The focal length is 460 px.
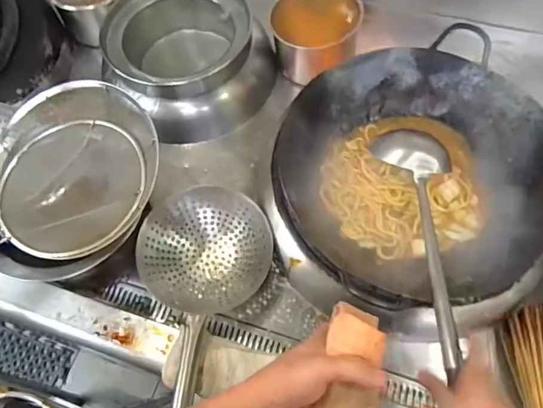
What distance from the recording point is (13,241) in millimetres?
713

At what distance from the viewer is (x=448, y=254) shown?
2.258 feet

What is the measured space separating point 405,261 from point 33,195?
0.600 metres

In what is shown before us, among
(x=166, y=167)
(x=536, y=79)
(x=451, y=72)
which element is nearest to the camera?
(x=451, y=72)

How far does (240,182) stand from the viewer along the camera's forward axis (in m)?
0.894

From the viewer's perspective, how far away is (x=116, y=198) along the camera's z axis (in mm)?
756

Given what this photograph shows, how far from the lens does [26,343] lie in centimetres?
147.5

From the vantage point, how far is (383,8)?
113.0 centimetres

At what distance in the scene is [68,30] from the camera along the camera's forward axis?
3.483ft

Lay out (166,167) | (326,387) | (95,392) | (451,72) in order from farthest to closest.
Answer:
(95,392) → (166,167) → (451,72) → (326,387)

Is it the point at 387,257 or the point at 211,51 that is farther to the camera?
the point at 211,51

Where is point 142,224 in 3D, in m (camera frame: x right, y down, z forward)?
(-0.227, 0.037, 0.801)

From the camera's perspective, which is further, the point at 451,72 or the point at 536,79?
the point at 536,79

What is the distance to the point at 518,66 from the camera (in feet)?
3.501

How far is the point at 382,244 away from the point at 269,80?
48.2 cm

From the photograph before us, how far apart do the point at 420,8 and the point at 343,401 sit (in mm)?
999

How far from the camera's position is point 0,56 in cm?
93.0

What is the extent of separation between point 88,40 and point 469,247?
93.9 cm

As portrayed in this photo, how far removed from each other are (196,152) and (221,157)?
6.6 centimetres

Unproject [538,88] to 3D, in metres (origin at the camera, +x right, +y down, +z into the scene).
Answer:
(0.614, -0.264, 1.056)

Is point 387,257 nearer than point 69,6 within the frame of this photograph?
Yes

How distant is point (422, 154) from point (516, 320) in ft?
1.000

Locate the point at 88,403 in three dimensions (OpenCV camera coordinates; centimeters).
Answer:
(-59.6, 64.8, 146.5)
